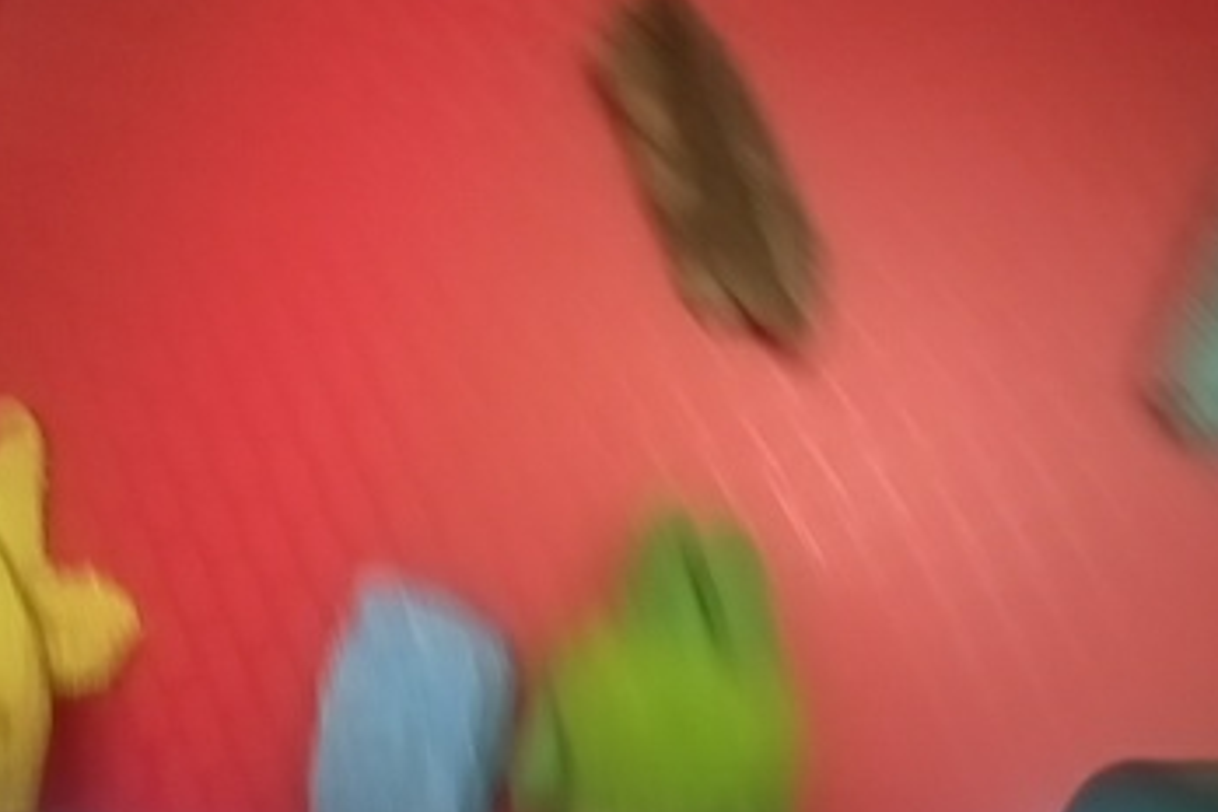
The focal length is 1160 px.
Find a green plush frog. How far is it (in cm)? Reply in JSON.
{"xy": [652, 768], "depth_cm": 16.8}
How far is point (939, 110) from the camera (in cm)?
21.2
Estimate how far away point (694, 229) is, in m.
0.208
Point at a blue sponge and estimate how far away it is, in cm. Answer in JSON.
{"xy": [411, 733], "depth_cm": 18.6}
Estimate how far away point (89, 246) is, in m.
0.221
